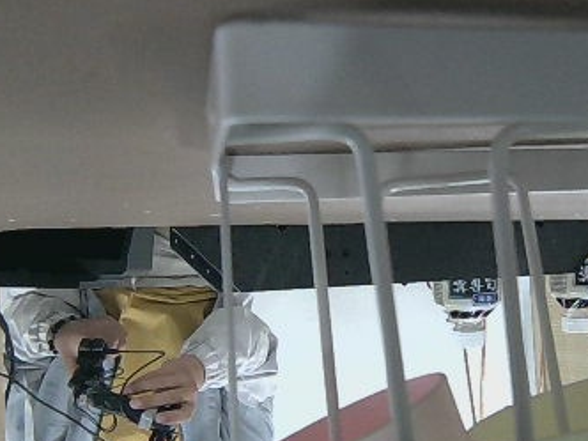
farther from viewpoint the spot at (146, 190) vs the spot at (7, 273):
The spot at (7, 273)
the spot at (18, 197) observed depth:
34.8 centimeters
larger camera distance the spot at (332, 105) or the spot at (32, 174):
The spot at (32, 174)
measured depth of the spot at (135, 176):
29.5 centimeters
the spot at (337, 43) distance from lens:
12.3 centimeters
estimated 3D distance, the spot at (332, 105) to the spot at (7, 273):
48.2 centimeters
